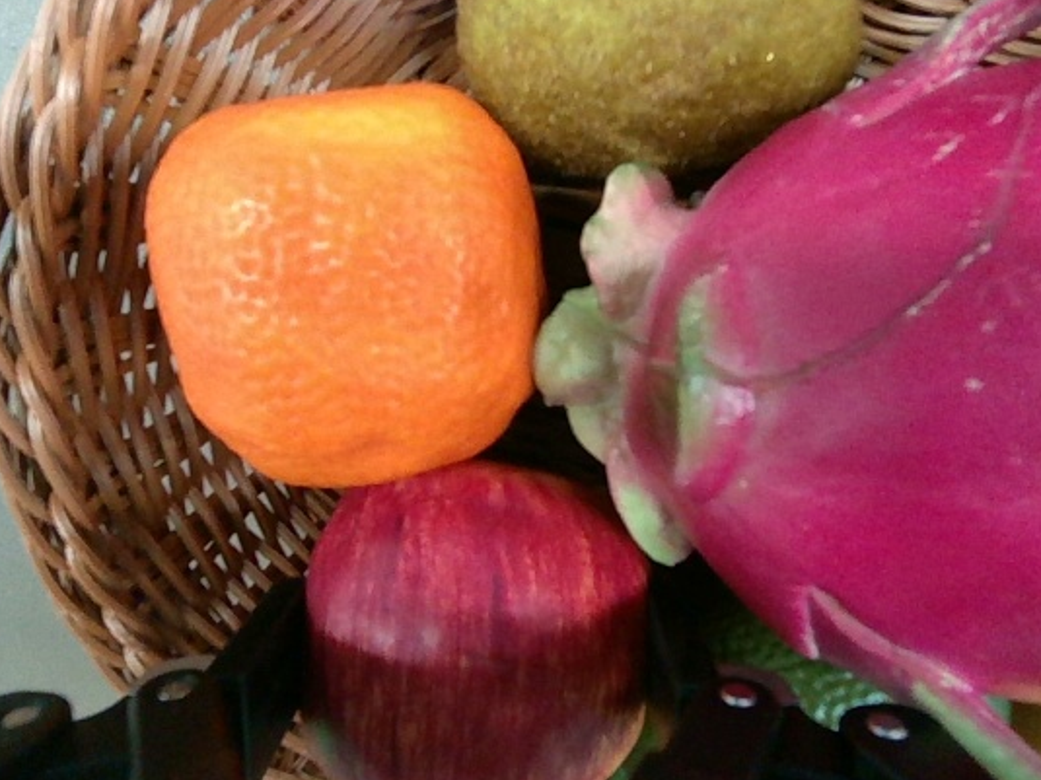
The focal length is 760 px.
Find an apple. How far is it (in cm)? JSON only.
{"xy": [475, 631], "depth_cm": 12.1}
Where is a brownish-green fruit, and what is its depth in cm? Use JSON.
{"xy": [660, 6], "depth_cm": 11.2}
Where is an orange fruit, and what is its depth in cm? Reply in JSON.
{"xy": [347, 279], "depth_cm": 11.1}
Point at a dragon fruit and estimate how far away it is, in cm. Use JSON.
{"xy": [909, 388], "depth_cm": 8.8}
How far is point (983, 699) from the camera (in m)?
0.100
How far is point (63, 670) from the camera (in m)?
0.228
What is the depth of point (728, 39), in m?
0.114
